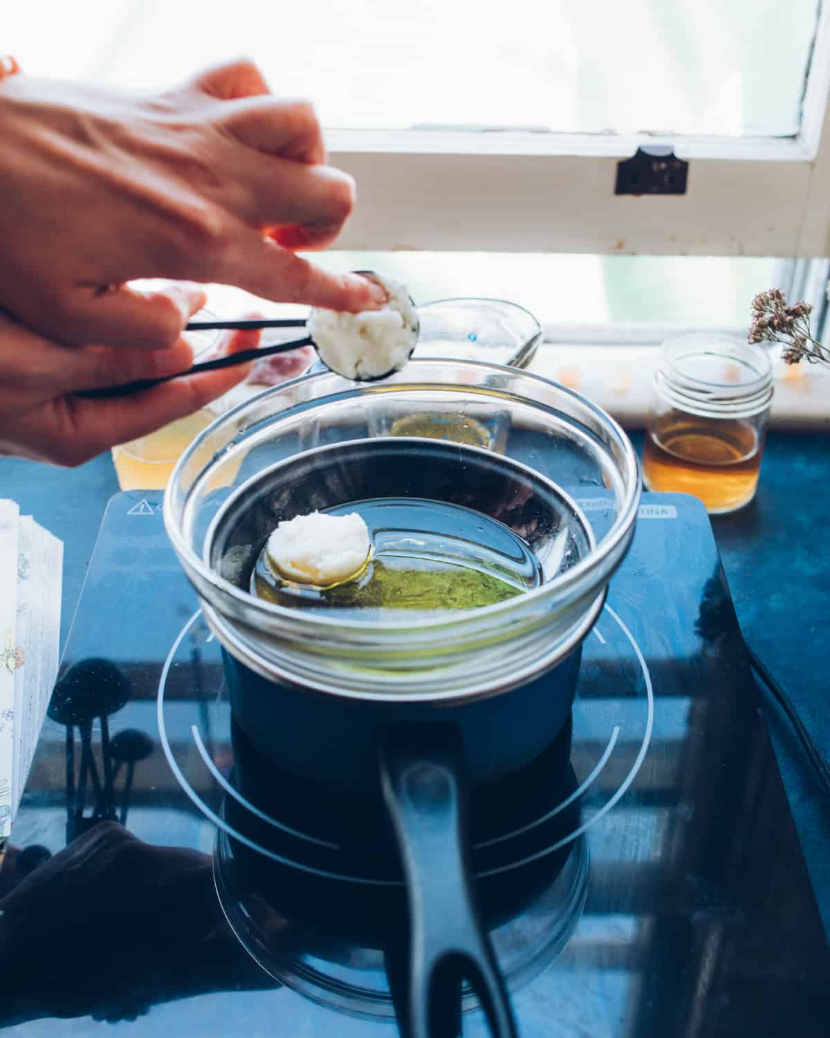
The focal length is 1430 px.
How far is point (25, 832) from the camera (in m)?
0.548
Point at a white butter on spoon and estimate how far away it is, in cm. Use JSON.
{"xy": [367, 335], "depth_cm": 53.4}
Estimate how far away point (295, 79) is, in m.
0.858
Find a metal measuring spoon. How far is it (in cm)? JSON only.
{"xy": [256, 351], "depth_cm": 51.4}
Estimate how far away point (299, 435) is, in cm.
65.9
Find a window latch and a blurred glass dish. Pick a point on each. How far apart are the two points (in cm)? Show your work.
Window latch: pixel (651, 172), depth ≈ 81.7 cm
Blurred glass dish: pixel (478, 331), depth ≈ 75.5 cm
Difference across the image ≈ 14.1 cm
Depth difference = 81.7 − 75.5 = 6.2 cm
Distance = √(difference across the image² + depth difference²) = √(14.1² + 6.2²) = 15.4 cm
